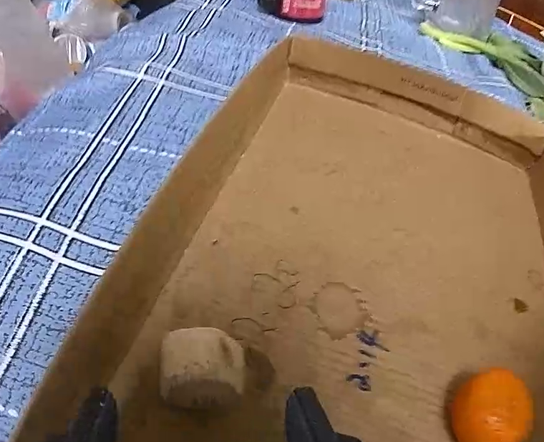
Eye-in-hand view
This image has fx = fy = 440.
Report the depth value at the point at (22, 346). Give it in cm. Round it. Digits only.
Answer:
14
Camera distance of the point at (255, 317)? Give it in cm. Round it. Digits only.
Answer:
17
Estimate depth: the point at (69, 418). Give it in cm. Round it. Digits only.
Answer:
12
Estimate how far from the lens the point at (193, 181) is. Give it in cm. Round it. Digits only.
Answer:
19
